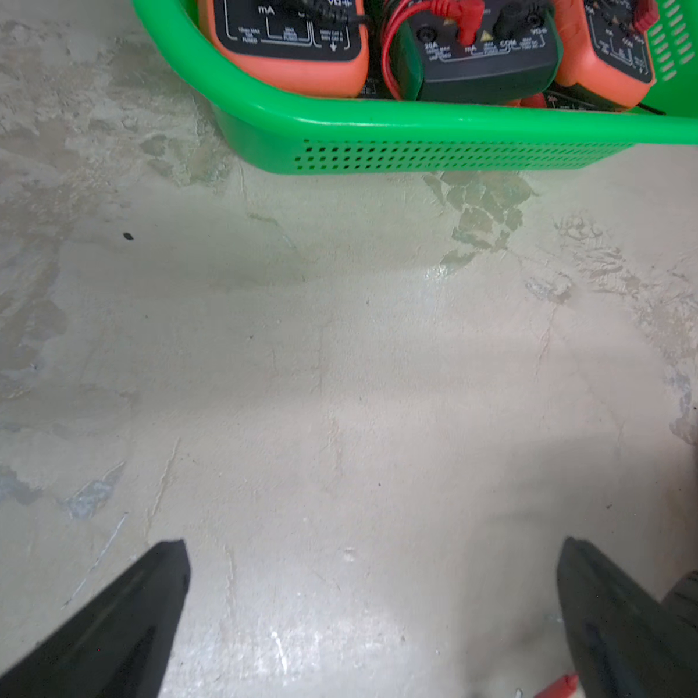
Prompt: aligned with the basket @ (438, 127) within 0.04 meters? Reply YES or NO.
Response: NO.

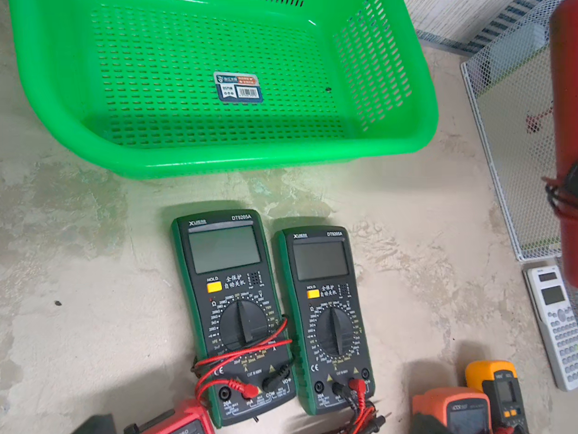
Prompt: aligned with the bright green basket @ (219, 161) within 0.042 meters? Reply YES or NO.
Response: NO.

